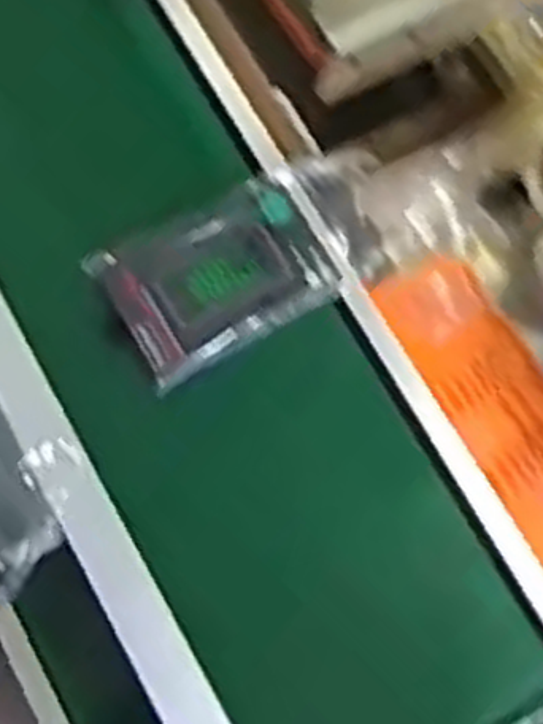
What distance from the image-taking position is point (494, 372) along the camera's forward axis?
81.3 cm

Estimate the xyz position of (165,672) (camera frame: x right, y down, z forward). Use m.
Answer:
(-0.055, 0.160, 0.621)

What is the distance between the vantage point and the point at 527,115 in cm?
82.1

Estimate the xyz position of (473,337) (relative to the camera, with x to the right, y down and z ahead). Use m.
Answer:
(0.136, -0.018, 0.814)

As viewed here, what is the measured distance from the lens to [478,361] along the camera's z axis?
813mm

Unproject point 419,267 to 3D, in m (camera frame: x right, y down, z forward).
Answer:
(0.103, -0.067, 0.834)

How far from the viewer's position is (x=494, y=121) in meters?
0.82

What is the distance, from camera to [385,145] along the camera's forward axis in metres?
0.86

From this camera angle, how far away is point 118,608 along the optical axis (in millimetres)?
630

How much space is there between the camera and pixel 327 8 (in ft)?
1.89

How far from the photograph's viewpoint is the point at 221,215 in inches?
28.98

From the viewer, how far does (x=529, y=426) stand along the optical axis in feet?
2.69
